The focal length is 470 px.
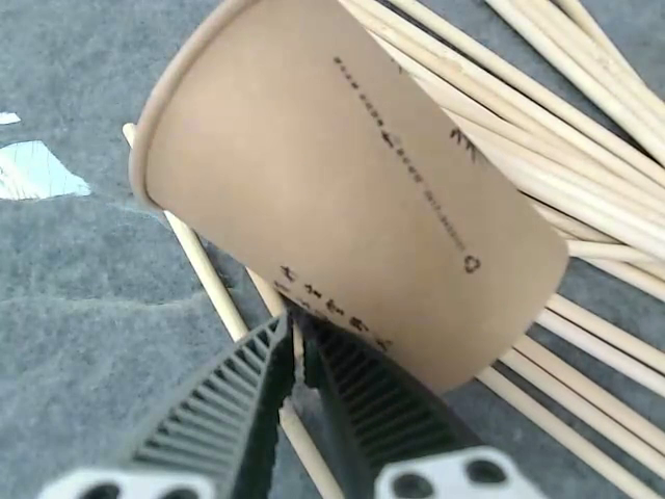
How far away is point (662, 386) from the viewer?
142 millimetres

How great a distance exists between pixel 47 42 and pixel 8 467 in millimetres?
152

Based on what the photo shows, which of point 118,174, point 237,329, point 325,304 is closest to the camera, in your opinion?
point 325,304

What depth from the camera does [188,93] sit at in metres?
0.094

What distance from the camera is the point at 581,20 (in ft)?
0.602

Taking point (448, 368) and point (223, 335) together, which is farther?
point (223, 335)

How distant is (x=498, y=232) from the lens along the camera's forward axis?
10.1cm

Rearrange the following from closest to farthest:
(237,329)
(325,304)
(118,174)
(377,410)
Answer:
(377,410) < (325,304) < (237,329) < (118,174)

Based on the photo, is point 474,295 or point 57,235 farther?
point 57,235

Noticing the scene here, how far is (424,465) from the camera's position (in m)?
0.071

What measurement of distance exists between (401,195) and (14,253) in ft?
0.450

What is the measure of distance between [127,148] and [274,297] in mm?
79

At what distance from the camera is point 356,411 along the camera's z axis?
0.088m

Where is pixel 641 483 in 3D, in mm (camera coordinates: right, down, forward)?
(91, 68, 137)

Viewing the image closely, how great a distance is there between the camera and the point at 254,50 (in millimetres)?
92

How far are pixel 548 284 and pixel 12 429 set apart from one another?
158 mm

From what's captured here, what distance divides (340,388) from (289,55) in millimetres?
67

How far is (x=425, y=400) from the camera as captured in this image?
0.293ft

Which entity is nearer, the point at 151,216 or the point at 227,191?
the point at 227,191

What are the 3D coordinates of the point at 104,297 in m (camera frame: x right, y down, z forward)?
(-0.076, 0.016, 0.156)

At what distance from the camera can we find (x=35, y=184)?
0.166 metres

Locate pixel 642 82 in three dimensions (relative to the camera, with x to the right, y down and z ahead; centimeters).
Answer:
(11.4, -6.2, 17.2)

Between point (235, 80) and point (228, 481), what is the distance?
0.072 meters
